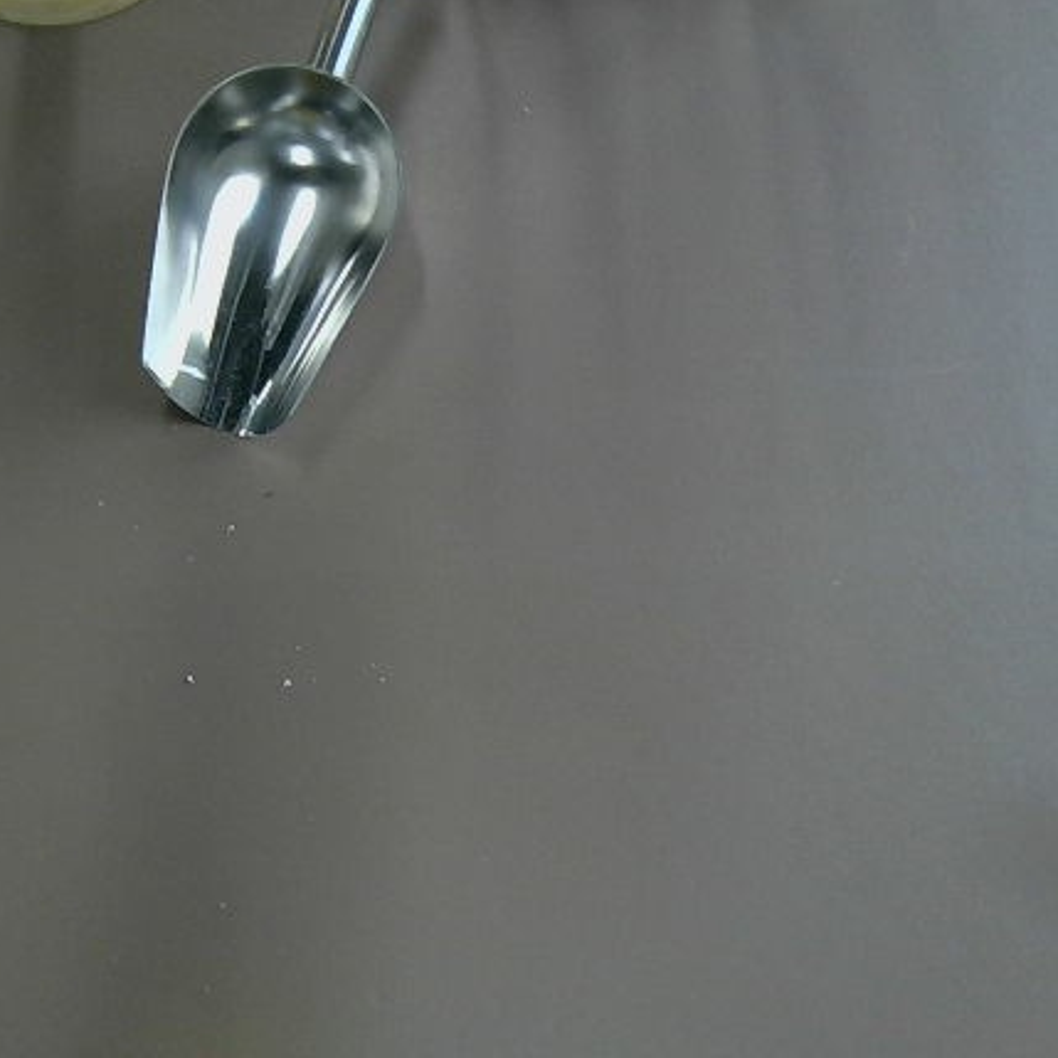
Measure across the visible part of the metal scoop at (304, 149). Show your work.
Real span ≈ 8.8 cm
Endpoints: (187, 122), (398, 171)
Span in pixels = √((398 − 187)² + (171 − 122)²) = 217 px
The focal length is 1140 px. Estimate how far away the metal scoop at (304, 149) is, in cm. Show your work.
Distance from the camera = focal length × real span ÷ span in pixels = 1140 × 8.8 ÷ 217 = 46.2 cm
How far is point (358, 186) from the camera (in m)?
0.456
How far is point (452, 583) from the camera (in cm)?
45.9
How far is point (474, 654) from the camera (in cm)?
45.3
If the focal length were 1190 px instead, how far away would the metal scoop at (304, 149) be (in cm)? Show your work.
Distance from the camera = focal length × real span ÷ span in pixels = 1190 × 8.8 ÷ 217 = 48.3 cm
